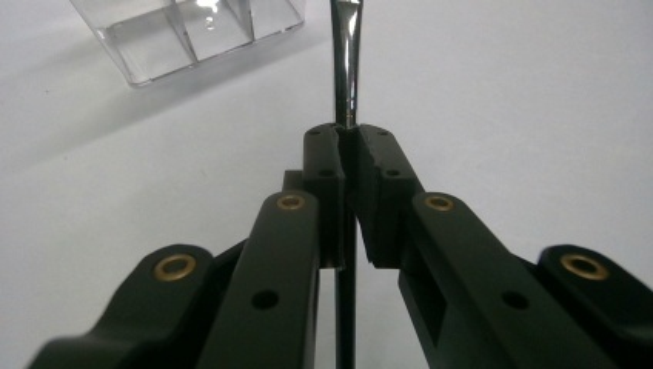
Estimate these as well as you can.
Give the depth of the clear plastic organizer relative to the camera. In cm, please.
22 cm
